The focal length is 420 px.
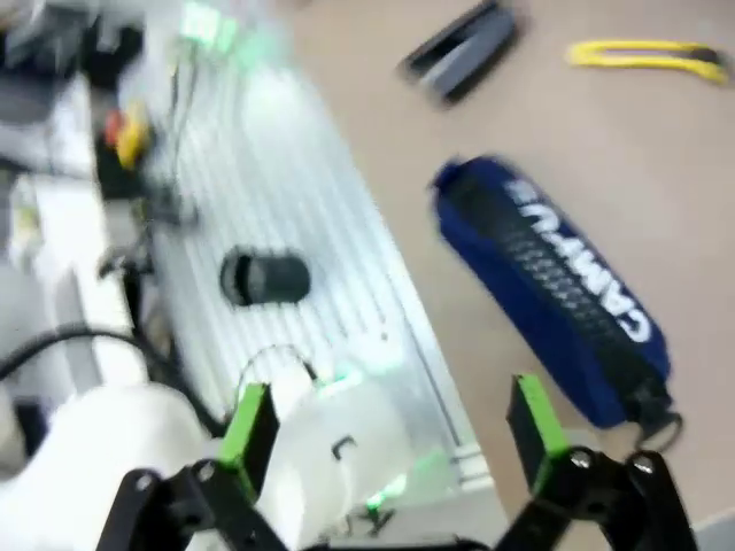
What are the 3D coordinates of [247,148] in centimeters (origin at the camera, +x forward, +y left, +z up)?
(64.1, 19.6, 22.5)

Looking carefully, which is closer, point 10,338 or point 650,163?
point 650,163

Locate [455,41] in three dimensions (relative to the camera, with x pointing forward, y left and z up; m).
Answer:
(0.315, -0.077, 0.212)

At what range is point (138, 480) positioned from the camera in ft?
0.28

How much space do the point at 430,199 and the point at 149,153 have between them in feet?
2.24

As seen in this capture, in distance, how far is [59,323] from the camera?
78.3 cm

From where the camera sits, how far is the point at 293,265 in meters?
0.57

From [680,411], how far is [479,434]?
0.581 ft

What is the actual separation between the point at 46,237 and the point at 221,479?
1083 millimetres

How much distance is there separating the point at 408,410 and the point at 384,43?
16.52 inches

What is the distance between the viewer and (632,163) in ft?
0.91

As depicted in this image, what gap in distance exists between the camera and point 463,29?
1.014 feet

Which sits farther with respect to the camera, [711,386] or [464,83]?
[464,83]

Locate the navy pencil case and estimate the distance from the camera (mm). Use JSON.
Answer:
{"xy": [563, 286], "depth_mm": 237}

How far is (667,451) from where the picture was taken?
26.2 centimetres

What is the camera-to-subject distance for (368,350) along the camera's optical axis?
0.54m

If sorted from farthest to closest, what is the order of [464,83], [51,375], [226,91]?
[51,375] > [226,91] > [464,83]

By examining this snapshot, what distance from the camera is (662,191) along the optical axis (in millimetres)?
266
